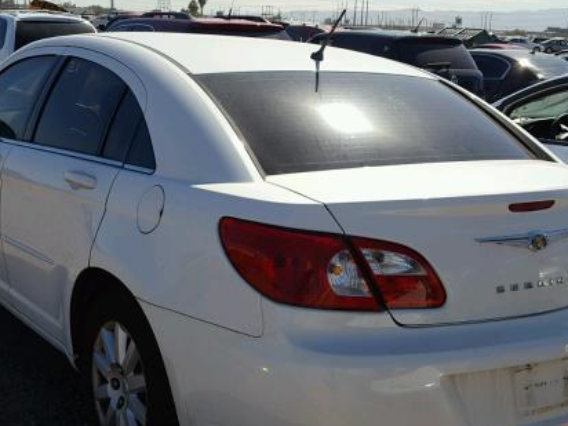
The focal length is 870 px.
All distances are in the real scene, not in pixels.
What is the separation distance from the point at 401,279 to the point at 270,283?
381 mm

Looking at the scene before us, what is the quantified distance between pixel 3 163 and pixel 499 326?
251cm

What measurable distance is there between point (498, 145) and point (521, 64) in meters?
10.2

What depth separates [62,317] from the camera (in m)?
3.55

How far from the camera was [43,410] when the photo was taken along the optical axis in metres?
3.83

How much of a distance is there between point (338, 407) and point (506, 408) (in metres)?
0.54

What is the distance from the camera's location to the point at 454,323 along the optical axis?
256 centimetres

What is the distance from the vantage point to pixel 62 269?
3.46 m

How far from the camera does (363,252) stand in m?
2.50

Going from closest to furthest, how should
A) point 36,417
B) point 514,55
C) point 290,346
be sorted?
point 290,346 → point 36,417 → point 514,55

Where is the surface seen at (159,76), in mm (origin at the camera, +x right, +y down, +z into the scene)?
(-462, -505, 3266)

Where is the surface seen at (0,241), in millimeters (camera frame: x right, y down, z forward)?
(-1328, 137, 4121)

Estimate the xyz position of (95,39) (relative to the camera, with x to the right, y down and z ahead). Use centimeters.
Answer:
(-82, -76, 387)

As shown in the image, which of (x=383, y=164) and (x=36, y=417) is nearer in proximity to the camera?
(x=383, y=164)

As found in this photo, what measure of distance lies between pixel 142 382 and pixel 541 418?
1.34 meters

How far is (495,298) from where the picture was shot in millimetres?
2620

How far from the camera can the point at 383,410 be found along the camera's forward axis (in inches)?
95.5

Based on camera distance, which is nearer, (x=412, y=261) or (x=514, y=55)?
(x=412, y=261)

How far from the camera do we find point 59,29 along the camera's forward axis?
14044 mm

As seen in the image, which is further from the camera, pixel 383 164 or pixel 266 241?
pixel 383 164

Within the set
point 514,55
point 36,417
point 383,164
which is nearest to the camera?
point 383,164

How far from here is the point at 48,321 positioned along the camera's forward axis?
3732 mm

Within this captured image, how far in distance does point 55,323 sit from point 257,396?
56.9 inches
